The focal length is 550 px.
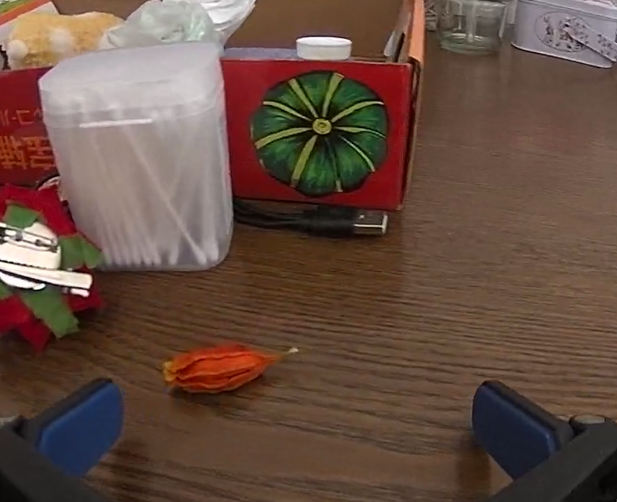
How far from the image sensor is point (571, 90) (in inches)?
15.64

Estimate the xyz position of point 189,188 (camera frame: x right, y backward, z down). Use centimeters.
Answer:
(-4.4, -19.7, -2.3)

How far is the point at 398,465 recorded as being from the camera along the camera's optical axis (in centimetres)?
14.8

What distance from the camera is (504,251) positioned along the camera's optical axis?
227mm

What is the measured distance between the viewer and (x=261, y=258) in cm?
22.5

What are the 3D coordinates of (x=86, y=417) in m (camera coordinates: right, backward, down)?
(-0.048, -0.107, 0.036)

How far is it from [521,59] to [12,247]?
448 millimetres

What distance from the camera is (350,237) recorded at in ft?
0.773

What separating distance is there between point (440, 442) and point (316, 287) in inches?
3.16

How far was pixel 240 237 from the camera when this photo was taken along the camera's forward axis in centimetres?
23.7

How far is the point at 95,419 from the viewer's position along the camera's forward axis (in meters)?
0.110

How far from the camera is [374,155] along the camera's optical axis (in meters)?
0.232

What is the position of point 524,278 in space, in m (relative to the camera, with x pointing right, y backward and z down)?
(0.089, -0.212, 0.011)

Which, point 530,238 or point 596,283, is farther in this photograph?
point 530,238

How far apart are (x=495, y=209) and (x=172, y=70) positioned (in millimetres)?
162

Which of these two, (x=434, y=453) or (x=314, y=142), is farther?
(x=314, y=142)

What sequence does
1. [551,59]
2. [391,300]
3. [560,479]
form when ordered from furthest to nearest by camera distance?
[551,59]
[391,300]
[560,479]

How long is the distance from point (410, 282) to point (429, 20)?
1.316 feet

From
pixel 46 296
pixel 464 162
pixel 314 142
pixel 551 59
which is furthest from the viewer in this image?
pixel 551 59

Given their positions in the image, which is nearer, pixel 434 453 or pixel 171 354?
pixel 434 453

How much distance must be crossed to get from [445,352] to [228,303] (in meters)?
0.082

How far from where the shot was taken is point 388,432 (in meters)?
0.157

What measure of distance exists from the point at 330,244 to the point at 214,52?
93 mm
